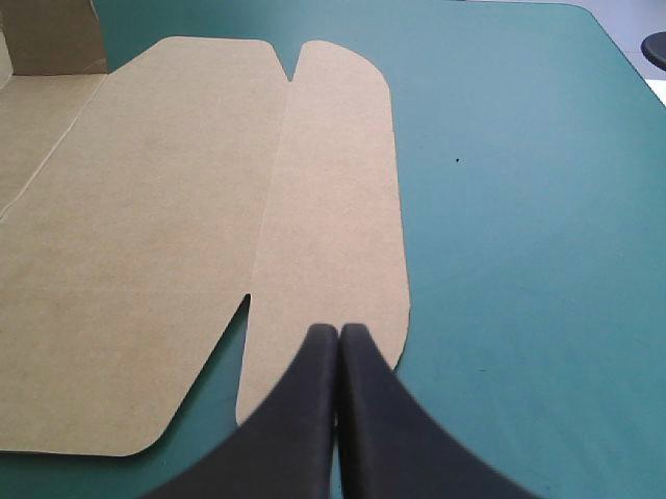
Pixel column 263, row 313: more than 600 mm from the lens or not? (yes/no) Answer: no
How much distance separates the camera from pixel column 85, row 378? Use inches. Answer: approx. 11.1 in
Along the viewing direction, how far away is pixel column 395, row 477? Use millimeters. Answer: approx. 63 mm
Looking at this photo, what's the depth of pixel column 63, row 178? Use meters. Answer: approx. 0.404 m
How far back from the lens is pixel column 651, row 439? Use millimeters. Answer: approx. 269 mm
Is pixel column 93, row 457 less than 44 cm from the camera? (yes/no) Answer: yes
